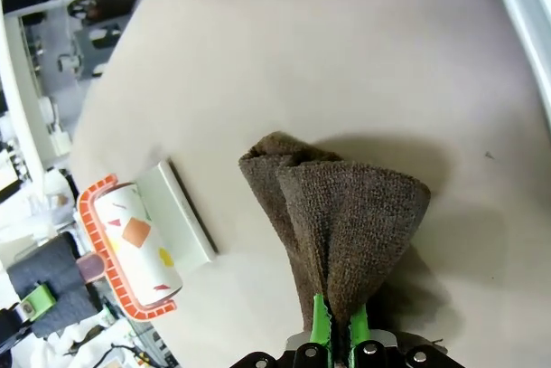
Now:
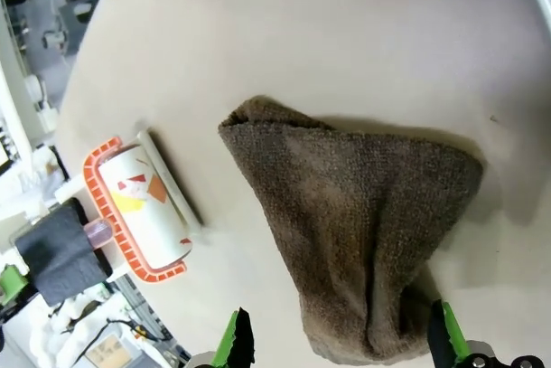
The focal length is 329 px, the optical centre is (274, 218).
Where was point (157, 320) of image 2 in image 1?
[162, 347]
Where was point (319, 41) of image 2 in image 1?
[333, 84]
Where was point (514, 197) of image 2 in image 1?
[508, 225]
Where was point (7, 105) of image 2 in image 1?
[21, 124]
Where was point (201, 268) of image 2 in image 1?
[213, 294]
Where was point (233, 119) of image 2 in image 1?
[252, 153]
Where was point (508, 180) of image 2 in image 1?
[502, 210]
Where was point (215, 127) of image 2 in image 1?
[236, 161]
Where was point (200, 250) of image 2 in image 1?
[211, 276]
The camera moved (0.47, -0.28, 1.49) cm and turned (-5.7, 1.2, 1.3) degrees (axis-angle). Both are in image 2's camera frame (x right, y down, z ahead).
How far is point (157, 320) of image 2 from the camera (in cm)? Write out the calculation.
In image 1: (162, 347)
Lens distortion: too large to triangulate
Depth ≈ 194.8 cm
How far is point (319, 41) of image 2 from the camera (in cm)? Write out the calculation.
In image 1: (333, 84)
Lens distortion: too large to triangulate
Depth ≈ 13.5 cm
